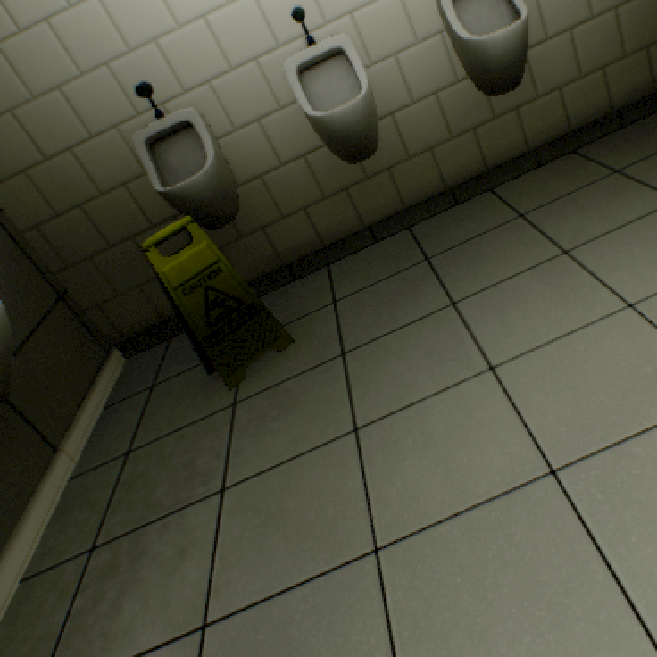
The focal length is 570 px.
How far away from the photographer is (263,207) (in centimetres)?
309

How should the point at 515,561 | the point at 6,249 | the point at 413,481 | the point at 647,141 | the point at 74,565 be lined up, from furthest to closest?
1. the point at 6,249
2. the point at 647,141
3. the point at 74,565
4. the point at 413,481
5. the point at 515,561

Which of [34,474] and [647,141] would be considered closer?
[34,474]

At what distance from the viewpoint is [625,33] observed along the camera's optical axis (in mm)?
2739

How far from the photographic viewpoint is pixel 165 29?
105 inches

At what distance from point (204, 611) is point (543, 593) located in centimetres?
92

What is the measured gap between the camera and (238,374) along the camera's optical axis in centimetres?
258

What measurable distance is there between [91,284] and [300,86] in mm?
1548

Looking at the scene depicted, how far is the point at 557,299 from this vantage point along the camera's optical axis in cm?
199

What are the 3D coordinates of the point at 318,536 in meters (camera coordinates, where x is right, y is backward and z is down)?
(-0.02, -1.64, 0.58)

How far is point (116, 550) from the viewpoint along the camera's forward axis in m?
2.03

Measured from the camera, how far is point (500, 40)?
2428 millimetres

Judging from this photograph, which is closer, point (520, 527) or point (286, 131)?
point (520, 527)

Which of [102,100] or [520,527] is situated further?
[102,100]

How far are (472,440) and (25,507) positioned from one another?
1737mm

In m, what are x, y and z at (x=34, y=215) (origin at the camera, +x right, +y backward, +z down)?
(-1.45, -3.06, -0.58)

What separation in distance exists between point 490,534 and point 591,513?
246 millimetres

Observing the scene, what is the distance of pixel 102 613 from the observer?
5.97 ft

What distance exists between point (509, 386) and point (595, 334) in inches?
13.0

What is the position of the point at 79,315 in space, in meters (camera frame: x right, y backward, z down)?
(-1.31, -3.25, -0.08)

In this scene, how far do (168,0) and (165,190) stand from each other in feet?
2.77

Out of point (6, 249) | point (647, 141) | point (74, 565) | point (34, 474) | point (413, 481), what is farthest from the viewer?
point (6, 249)

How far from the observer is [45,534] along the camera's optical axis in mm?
2325
